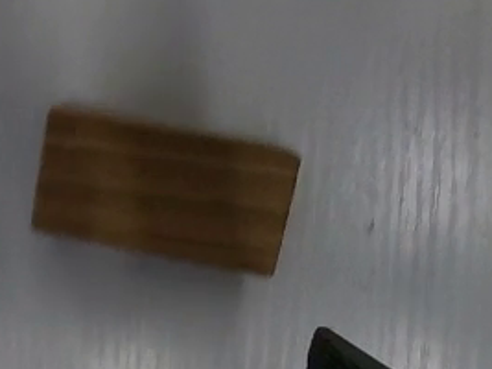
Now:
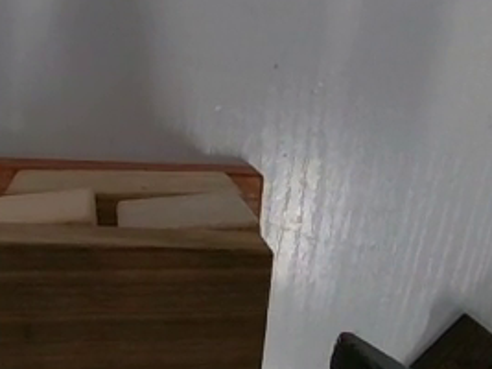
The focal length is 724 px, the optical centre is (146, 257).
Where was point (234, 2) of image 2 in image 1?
out of view
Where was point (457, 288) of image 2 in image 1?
out of view
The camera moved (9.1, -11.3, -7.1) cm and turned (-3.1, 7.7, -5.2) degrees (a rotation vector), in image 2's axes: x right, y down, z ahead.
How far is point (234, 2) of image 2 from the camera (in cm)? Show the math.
Match in image 1: out of view, so can't triangulate
Depth ≈ 20.7 cm
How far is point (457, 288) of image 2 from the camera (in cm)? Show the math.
Match in image 1: out of view, so can't triangulate
Depth ≈ 23.9 cm
